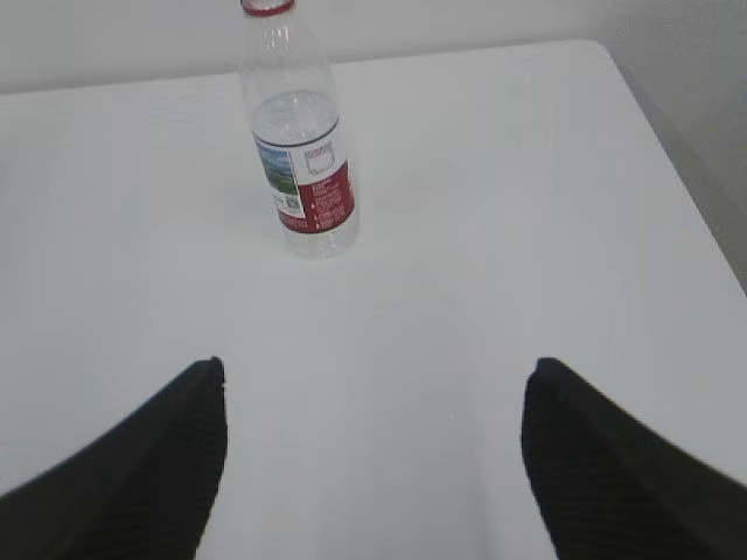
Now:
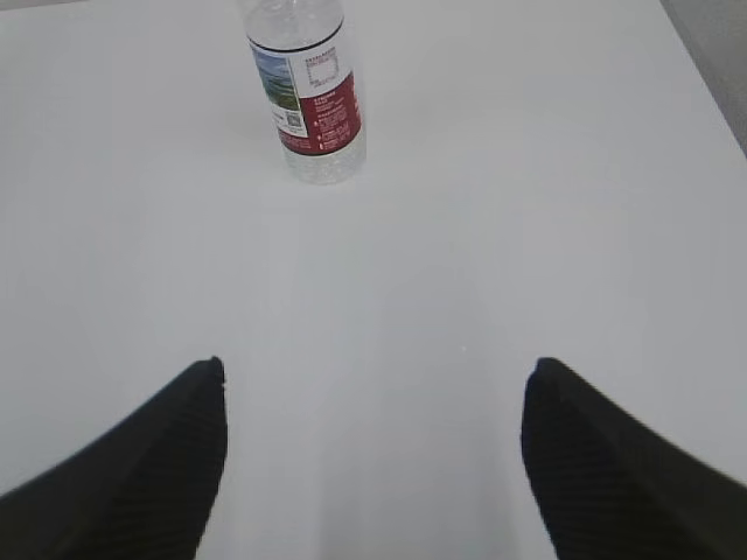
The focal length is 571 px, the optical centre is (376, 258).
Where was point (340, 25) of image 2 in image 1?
[335, 123]
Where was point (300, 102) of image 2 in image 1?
[299, 188]
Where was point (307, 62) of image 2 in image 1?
[306, 155]
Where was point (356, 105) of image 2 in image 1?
[350, 189]
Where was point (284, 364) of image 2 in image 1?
[281, 435]
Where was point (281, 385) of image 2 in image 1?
[278, 456]
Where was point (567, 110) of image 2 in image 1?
[545, 190]
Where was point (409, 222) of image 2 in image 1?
[399, 295]
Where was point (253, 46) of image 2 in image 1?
[258, 141]
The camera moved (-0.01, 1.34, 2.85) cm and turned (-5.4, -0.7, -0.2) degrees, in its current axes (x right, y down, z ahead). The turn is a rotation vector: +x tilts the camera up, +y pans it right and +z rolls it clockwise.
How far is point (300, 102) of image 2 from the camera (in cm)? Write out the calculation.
Match in image 1: (299, 188)
Lens distortion: small
Corrected for the turn = (299, 188) rotated by (5.4, 0.7, 0.2) degrees = (305, 132)
Shift in y = 132 − 102 = 30 px
Pixels from centre = 132 − 258 = -126 px
Depth = (focal length × move down − pixels from centre × move ahead) ÷ shift = (571 × 1.34 − (-126) × 2.85) ÷ 30 = (765.14 − (-359.1)) ÷ 30 = 1124.24 ÷ 30 = 37.5 cm
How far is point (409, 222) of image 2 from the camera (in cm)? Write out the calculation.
Match in image 1: (399, 295)
Lens distortion: small
Corrected for the turn = (399, 295) rotated by (5.4, 0.7, 0.2) degrees = (406, 241)
Shift in y = 241 − 222 = 19 px
Pixels from centre = 241 − 258 = -17 px
Depth = (focal length × move down − pixels from centre × move ahead) ÷ shift = (571 × 1.34 − (-17) × 2.85) ÷ 19 = (765.14 − (-48.45)) ÷ 19 = 813.59 ÷ 19 = 42.8 cm
